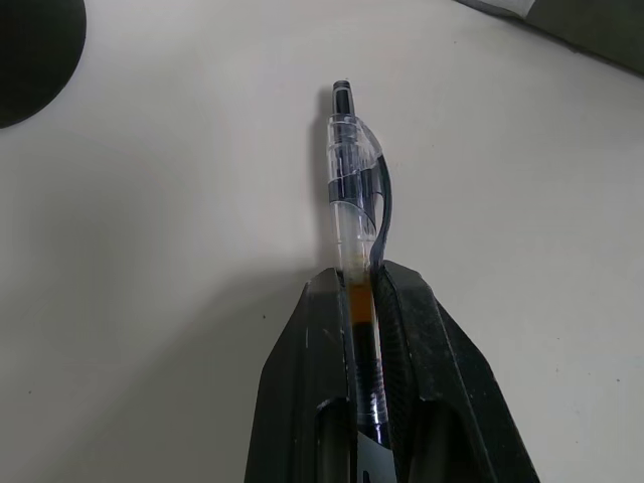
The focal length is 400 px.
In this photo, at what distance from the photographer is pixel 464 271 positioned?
0.339 feet

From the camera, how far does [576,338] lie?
102 mm

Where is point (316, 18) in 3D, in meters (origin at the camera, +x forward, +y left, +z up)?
(0.114, 0.002, 0.065)

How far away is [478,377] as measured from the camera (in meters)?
0.063

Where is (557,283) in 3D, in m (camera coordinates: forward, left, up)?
(0.103, -0.062, -0.011)

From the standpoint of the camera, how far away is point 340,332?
0.231 ft

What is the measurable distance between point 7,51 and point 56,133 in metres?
0.023

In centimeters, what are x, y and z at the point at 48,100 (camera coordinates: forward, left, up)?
(11.7, 8.2, 4.3)

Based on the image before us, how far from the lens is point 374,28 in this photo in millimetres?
113

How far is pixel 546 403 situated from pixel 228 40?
13.1 cm

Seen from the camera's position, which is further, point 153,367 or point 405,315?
point 153,367

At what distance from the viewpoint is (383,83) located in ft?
0.363

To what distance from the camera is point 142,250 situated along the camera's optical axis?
4.24 inches

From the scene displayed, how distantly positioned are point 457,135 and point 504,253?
0.112 feet

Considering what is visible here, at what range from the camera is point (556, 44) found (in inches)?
4.34

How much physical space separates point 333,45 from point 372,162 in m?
0.037

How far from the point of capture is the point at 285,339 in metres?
0.072

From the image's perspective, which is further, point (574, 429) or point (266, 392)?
point (574, 429)

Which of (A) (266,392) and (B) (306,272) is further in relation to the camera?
(B) (306,272)

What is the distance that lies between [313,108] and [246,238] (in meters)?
0.041
